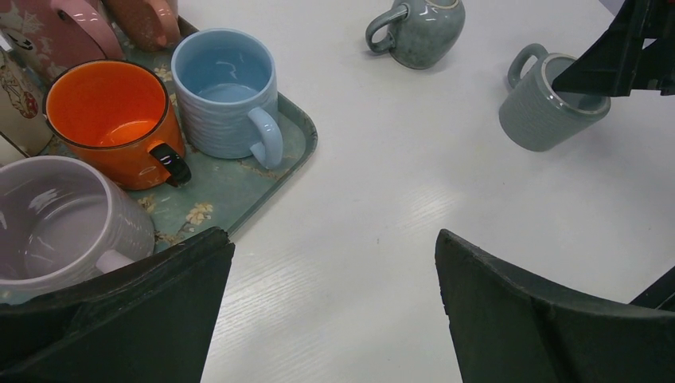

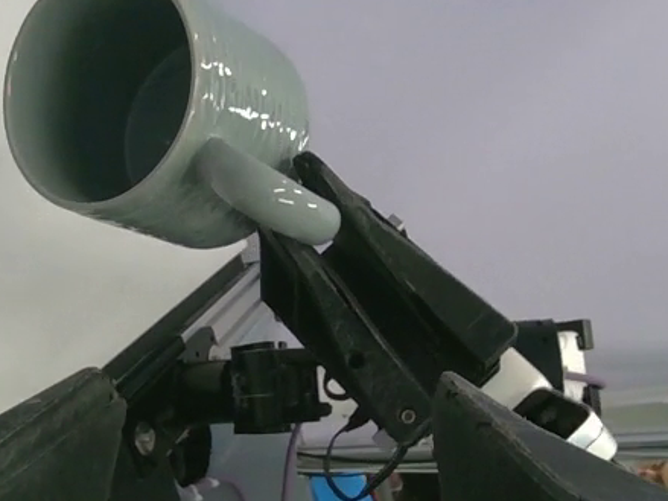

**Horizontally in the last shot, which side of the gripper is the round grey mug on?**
Left

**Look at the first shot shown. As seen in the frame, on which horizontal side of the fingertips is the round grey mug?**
Left

